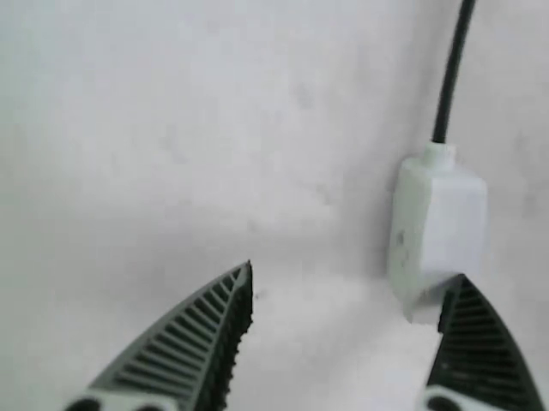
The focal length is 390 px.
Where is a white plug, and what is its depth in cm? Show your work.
Pixel: (439, 200)
Edge pixels: (429, 323), (445, 144)
Size in pixels = √((445 - 429)² + (323 - 144)²) = 180 px
Real size ≈ 5.4 cm
Distance = focal length · real size / size in pixels = 390 · 5.4 / 180 = 11.7 cm
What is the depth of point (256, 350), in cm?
15.7
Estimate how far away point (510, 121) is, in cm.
12.0
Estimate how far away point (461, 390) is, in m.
0.08
